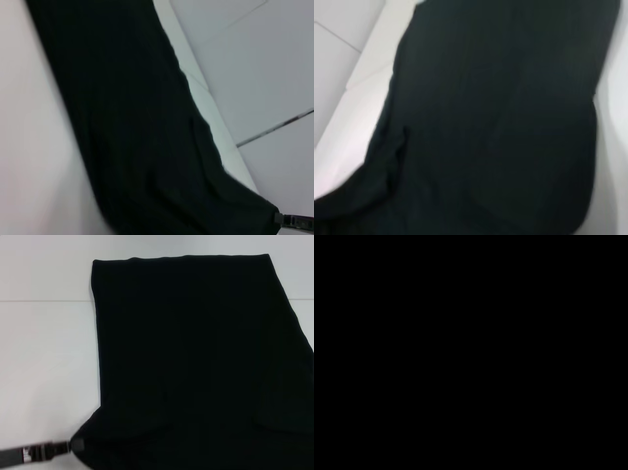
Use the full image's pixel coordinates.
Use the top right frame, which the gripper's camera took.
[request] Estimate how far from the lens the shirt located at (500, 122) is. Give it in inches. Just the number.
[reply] 14.3
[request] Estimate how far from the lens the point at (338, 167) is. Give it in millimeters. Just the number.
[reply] 654
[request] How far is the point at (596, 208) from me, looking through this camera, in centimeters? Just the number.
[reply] 26.3
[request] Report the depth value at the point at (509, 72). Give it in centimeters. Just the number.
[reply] 39.0
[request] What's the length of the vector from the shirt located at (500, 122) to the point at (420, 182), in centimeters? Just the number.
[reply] 14.6
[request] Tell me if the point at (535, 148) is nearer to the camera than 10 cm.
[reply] no
